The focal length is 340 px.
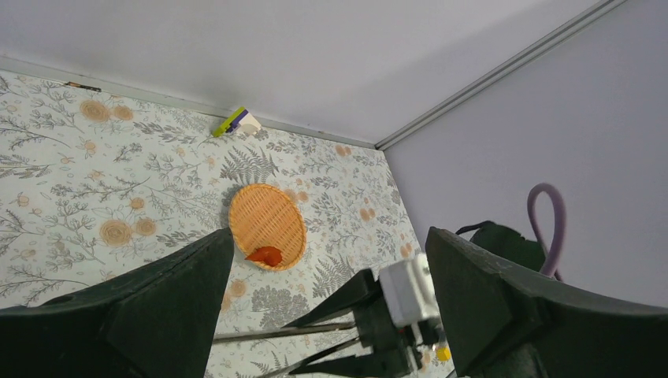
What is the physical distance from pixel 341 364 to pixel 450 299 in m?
0.212

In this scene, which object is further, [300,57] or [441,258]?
[300,57]

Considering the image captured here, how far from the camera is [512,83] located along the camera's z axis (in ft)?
3.119

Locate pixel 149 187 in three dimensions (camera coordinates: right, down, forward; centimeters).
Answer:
(-29.7, -0.8, 53.6)

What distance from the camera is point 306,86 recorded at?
30.15 inches

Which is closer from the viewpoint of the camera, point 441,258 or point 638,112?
point 441,258

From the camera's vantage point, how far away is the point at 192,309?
10.6 cm

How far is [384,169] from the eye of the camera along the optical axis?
1.142m

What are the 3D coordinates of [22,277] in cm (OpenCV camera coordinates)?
(-36.0, 9.8, 38.5)

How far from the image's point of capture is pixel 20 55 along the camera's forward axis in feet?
1.573

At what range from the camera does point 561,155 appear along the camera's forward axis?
870 mm

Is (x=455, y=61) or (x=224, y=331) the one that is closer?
(x=224, y=331)

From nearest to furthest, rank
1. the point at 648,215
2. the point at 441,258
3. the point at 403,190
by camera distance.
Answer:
the point at 441,258 < the point at 648,215 < the point at 403,190

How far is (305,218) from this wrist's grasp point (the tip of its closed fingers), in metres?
0.621

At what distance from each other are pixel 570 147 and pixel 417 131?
0.442 m

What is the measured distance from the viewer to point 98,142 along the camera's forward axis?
509 mm

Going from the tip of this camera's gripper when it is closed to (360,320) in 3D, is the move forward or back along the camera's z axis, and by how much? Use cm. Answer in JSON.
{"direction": "forward", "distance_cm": 16.2}

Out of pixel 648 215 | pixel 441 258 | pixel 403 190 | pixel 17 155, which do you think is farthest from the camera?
pixel 403 190

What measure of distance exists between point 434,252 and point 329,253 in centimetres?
65.3

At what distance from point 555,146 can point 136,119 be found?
0.966 meters

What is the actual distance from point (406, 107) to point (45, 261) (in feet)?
2.945

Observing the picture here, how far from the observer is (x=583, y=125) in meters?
0.842

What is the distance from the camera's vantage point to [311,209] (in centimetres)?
79.6

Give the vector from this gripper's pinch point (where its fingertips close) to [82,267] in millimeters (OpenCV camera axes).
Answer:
(-323, 77, 280)

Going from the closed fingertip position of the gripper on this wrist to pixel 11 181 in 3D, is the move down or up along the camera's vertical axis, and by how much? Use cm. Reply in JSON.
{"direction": "up", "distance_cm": 3.2}

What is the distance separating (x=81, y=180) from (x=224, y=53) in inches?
12.07

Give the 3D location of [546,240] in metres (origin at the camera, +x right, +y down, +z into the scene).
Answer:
(0.559, 0.127, 0.891)
